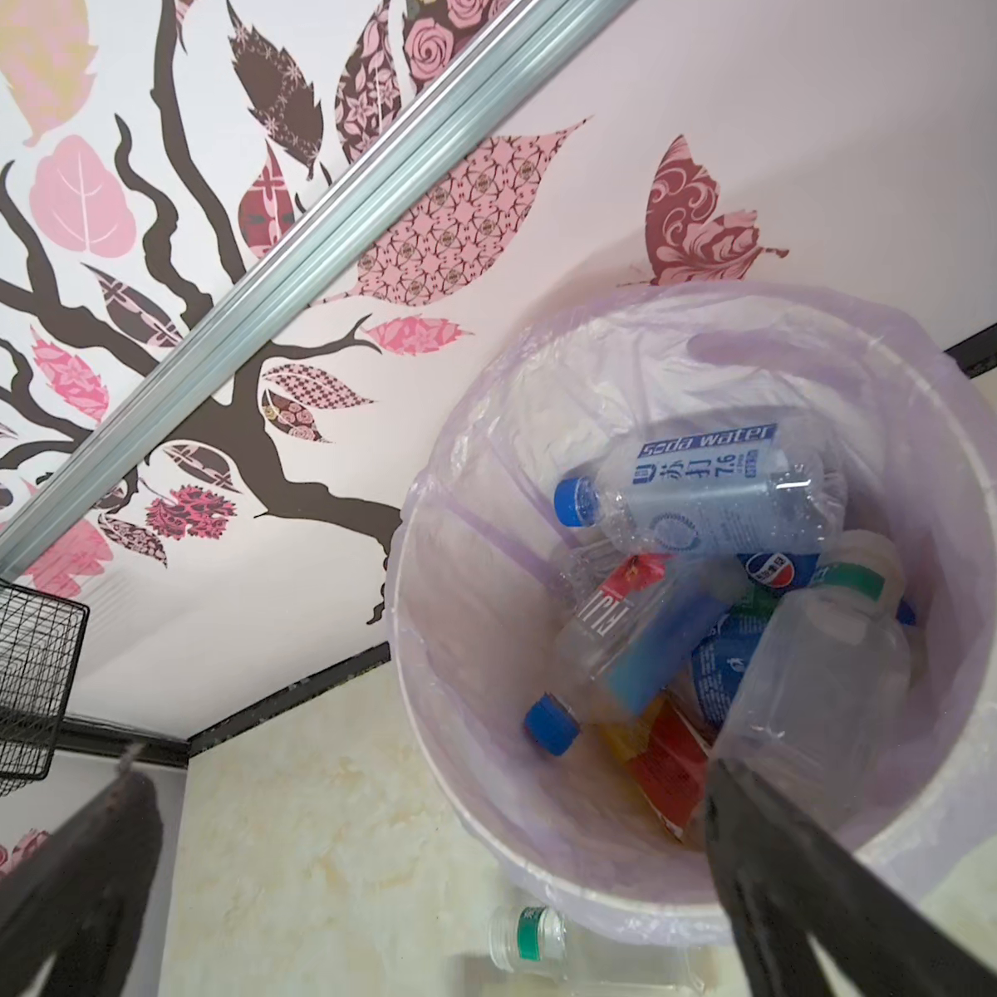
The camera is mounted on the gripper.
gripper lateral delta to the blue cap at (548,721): Right by 7.6 cm.
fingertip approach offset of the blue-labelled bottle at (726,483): 20.5 cm.
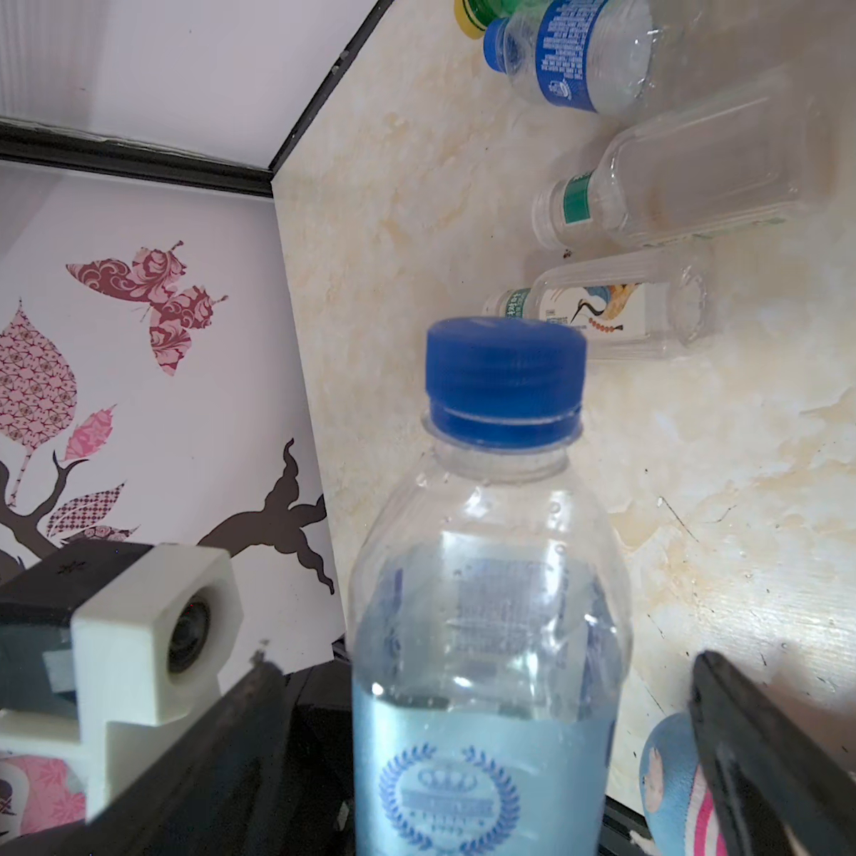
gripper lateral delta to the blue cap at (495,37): Right by 1.1 cm.
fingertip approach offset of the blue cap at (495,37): 33.9 cm.
